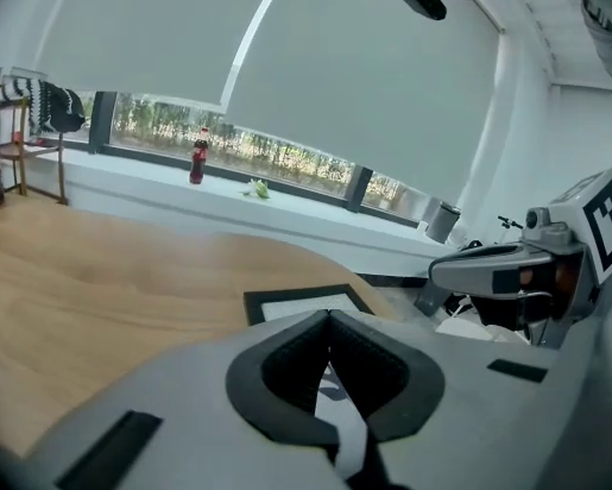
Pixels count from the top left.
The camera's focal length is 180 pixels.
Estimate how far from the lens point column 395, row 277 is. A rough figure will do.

129 cm

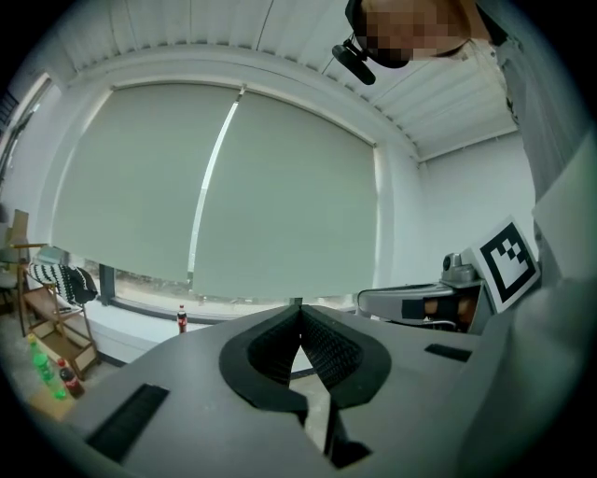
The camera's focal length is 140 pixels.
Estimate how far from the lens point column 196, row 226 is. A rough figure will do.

94 cm

